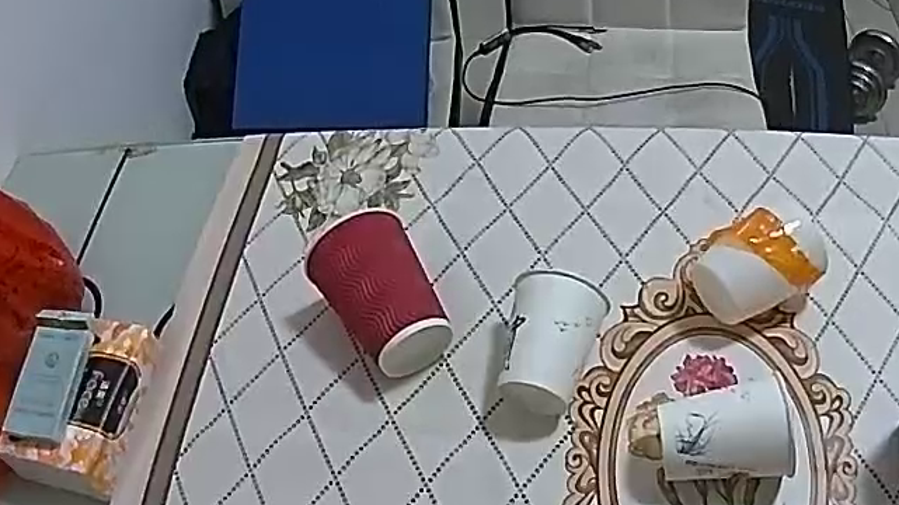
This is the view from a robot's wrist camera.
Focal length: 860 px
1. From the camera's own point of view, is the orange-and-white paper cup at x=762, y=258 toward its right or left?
Right.
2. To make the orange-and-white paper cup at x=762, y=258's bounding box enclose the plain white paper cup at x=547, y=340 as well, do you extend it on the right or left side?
Left.
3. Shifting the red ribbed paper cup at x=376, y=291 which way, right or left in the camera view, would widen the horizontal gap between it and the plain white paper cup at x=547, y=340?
Left.
